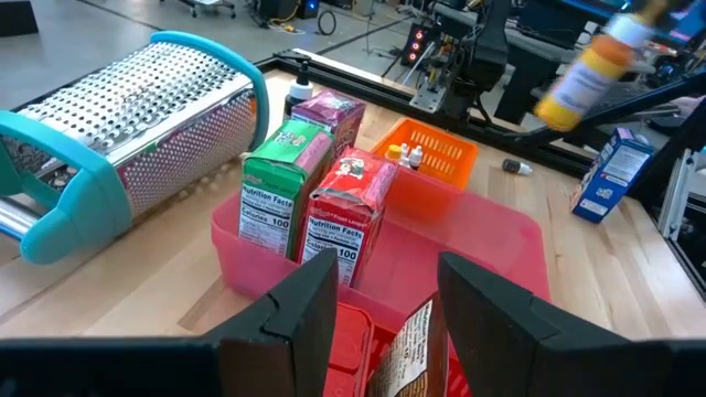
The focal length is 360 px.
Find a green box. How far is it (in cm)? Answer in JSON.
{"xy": [285, 165], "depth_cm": 21.7}
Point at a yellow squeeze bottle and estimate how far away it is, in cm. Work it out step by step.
Position in the image: (601, 65)
Endpoints: (580, 56), (610, 83)
Size in pixels = √((610 - 580)² + (83 - 56)²) = 40 px
Actual size ≈ 3.3 cm
Depth = focal length · actual size / size in pixels = 360 · 3.3 / 40 = 29.7 cm
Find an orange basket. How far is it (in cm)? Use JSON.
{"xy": [449, 150], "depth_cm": 50.6}
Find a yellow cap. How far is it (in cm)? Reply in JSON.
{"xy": [393, 148], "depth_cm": 40.8}
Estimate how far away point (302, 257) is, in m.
0.237
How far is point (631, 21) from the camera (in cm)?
26.3
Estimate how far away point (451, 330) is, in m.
0.095
